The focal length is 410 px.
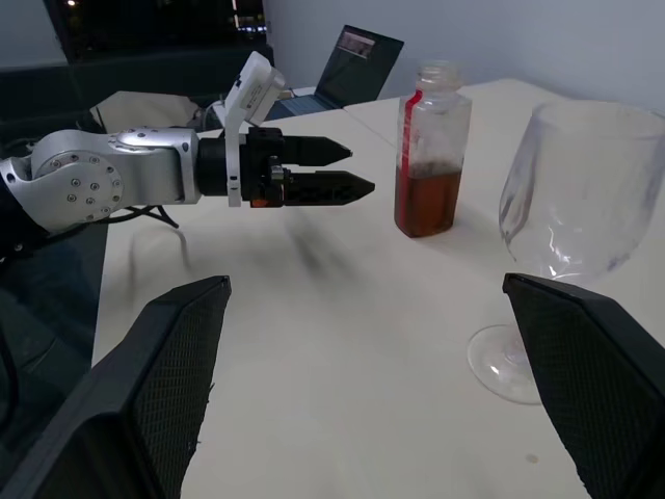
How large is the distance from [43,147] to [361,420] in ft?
0.942

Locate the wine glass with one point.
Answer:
(578, 208)

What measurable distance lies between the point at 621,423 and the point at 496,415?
0.692 feet

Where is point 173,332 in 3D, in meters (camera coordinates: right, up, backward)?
(-0.026, -0.014, -0.069)

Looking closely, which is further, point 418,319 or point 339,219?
point 339,219

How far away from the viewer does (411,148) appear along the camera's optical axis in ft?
1.130

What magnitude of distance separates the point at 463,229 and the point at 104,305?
342 mm

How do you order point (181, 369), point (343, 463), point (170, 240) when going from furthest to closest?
point (170, 240)
point (343, 463)
point (181, 369)

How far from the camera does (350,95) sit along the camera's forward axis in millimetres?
1009

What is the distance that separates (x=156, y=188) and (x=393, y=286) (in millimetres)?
207

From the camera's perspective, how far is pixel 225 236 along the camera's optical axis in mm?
417

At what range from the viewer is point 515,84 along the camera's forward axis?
767 millimetres

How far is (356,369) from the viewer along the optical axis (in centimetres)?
28.4

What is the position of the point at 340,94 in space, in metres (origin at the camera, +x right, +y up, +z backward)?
(0.036, 0.403, -1.041)

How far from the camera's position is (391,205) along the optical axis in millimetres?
448

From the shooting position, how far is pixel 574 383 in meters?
0.076

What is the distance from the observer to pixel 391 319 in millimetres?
319
